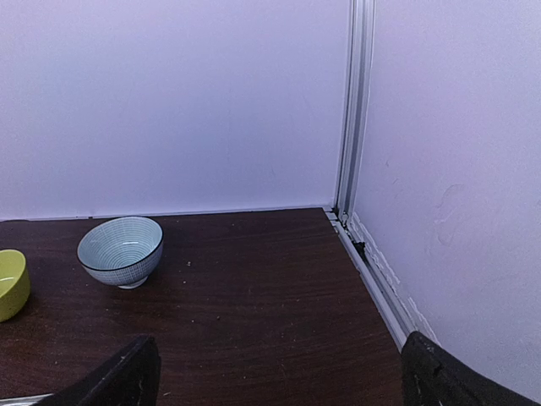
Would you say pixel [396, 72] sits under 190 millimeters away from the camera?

No

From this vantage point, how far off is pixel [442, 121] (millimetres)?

267 millimeters

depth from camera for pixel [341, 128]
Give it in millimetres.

476 millimeters

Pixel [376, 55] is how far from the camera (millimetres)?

379 millimeters

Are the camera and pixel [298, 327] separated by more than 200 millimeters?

Yes

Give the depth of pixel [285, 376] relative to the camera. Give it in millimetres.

227 millimeters

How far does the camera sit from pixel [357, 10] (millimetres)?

371 millimeters

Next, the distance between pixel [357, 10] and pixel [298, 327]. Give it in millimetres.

455 millimeters

